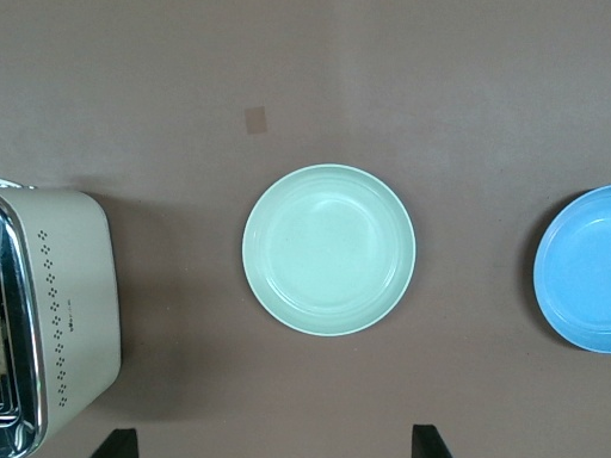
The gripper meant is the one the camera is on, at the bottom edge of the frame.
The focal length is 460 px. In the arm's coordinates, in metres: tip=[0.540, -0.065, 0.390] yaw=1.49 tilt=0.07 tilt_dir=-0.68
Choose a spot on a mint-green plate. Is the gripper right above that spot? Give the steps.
Mint-green plate: at (329, 251)
Where the gripper would land: (311, 267)
Offset right in the picture: about 0.023 m
Offset up in the picture: about 0.019 m
Picture right, in the arm's axes = (cos(yaw), sin(yaw)) = (cos(1.49), sin(1.49)) = (0.081, 0.997)
Picture up, in the arm's axes = (-sin(yaw), cos(yaw)) = (-0.997, 0.081)
Move = offset right * picture right + offset up * picture up = 0.023 * (0.081, 0.997) + 0.019 * (-0.997, 0.081) = (-0.017, 0.024) m
Target = tip + move = (0.540, -0.065) + (-0.017, 0.024) = (0.523, -0.041) m
Length of the move = sqrt((-0.017)^2 + 0.024^2) = 0.029 m
Lined up (within 0.02 m)? 0.029 >= 0.02, so no
